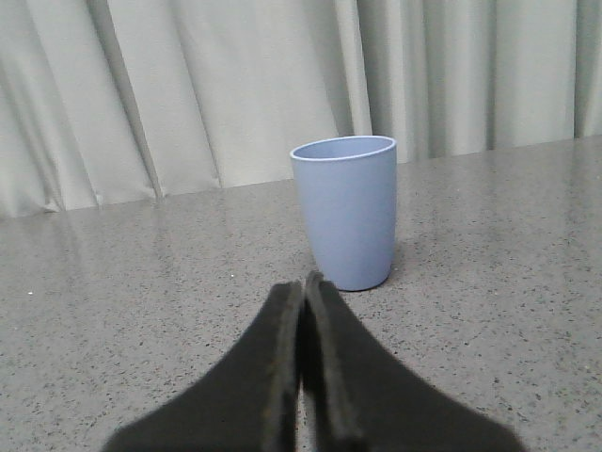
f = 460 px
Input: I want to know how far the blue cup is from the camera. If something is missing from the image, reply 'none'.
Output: Roughly 314 millimeters.
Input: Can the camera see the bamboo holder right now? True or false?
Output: False.
